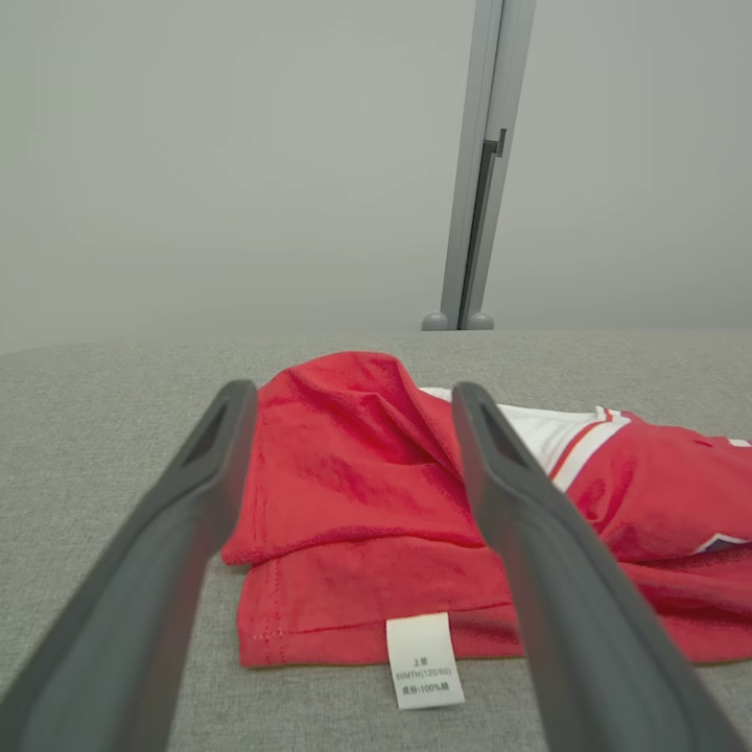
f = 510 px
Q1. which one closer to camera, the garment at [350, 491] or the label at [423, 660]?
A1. The label

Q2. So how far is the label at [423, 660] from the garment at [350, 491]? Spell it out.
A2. Eight centimetres

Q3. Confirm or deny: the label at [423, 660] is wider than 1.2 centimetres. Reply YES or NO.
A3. YES

